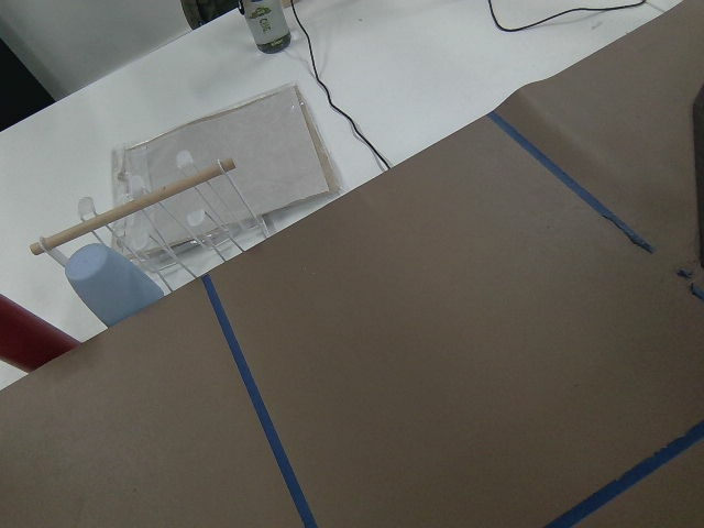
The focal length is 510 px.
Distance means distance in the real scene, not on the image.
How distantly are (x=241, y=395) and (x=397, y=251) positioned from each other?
223mm

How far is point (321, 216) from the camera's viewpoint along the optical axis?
24.01 inches

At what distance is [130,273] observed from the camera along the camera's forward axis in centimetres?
59.1

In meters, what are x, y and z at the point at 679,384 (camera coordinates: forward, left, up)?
(0.432, -0.277, -0.099)

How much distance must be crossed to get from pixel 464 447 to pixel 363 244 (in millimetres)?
239

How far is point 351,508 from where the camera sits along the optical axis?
1.437 ft

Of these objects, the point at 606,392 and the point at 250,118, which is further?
the point at 250,118

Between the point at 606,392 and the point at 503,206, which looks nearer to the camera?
the point at 606,392

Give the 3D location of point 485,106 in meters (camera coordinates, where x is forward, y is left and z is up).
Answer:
(0.789, -0.205, 0.248)

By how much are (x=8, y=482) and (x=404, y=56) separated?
82.3cm

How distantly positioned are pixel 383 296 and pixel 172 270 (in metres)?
0.346

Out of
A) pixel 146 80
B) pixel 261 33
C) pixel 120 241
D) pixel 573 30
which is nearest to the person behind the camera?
pixel 120 241

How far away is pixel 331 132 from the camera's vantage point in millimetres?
830

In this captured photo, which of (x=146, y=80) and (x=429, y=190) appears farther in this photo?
(x=146, y=80)

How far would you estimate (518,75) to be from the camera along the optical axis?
809mm

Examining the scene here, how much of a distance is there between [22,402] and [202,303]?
0.224 metres

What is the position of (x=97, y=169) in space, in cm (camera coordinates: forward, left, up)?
(90.9, 45.3, 17.3)

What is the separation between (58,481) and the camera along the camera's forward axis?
1.664ft

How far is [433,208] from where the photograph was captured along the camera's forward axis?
57.9 cm

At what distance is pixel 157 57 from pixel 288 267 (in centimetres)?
72.1

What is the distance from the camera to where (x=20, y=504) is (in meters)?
0.503

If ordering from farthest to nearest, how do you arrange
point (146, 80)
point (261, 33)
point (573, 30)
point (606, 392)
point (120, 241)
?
1. point (146, 80)
2. point (261, 33)
3. point (573, 30)
4. point (120, 241)
5. point (606, 392)

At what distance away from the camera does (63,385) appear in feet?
1.852
